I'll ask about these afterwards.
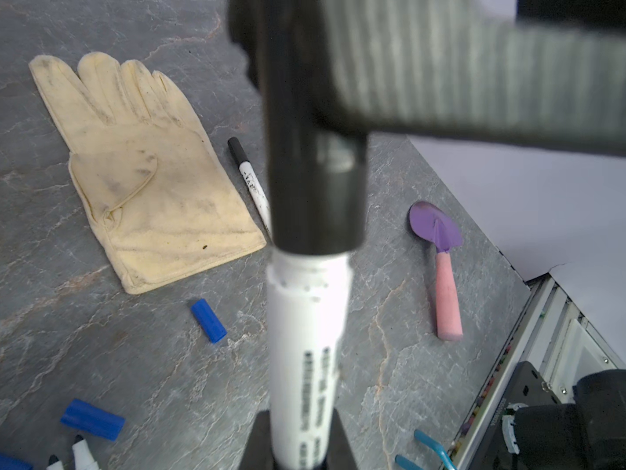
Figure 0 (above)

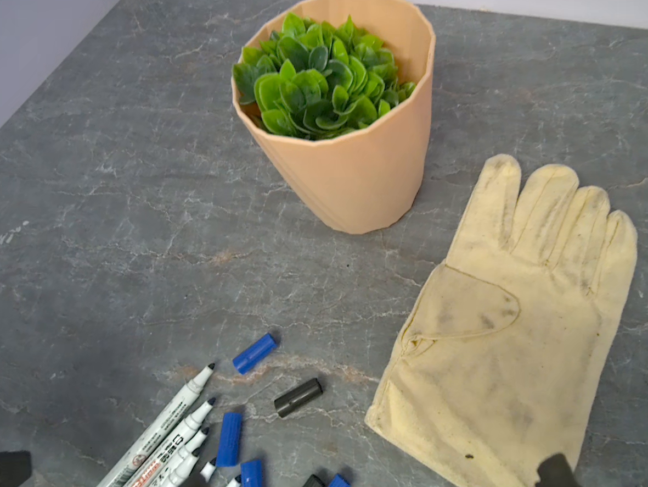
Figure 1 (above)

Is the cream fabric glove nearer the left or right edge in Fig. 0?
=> Left
